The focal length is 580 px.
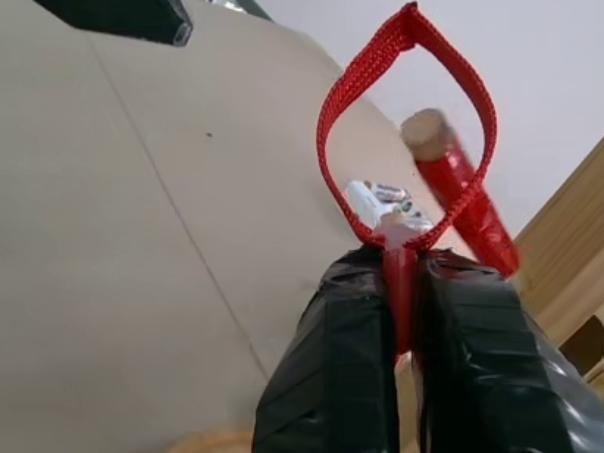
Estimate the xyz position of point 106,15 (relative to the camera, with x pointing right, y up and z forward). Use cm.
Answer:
(-4.5, 4.9, 13.6)

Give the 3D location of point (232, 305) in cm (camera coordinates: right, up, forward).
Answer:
(-3.9, -4.5, 33.7)

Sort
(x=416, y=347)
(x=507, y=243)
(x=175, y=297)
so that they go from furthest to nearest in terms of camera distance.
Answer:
(x=175, y=297)
(x=507, y=243)
(x=416, y=347)

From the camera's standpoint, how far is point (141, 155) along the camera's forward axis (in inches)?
15.80

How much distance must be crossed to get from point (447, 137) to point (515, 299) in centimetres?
3.8

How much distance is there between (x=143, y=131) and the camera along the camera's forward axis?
0.425 metres

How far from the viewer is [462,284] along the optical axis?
7.6 cm

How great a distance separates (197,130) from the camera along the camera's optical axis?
466mm

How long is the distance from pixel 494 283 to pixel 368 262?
0.020 meters

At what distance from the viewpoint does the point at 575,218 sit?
145 mm

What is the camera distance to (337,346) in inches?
2.57

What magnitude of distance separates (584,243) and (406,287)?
79mm

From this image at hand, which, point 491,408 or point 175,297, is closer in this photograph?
point 491,408

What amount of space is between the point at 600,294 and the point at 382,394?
0.392ft

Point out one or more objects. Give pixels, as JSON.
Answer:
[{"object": "low peg", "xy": [443, 172]}]

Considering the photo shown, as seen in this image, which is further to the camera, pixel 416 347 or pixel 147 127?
pixel 147 127

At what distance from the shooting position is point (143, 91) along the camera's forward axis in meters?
0.465

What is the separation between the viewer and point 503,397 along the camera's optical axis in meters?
0.058
